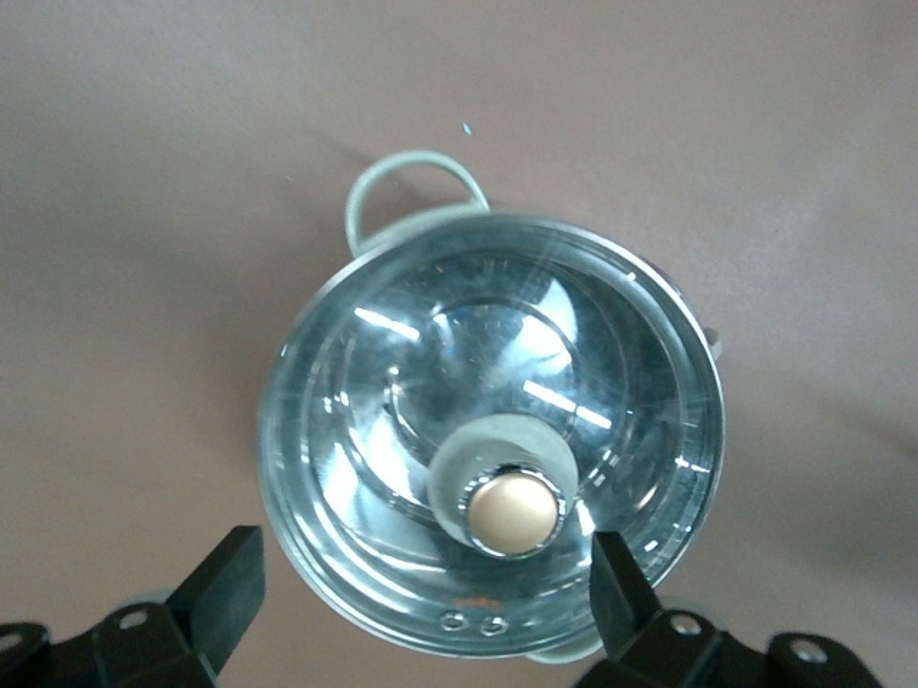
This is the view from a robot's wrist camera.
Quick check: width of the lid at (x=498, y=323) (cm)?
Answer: 23.5 cm
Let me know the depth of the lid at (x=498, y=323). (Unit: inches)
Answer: 14.5 in
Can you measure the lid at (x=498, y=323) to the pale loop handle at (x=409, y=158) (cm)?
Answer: 12.8 cm
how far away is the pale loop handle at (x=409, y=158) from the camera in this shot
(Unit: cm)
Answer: 37.7 cm
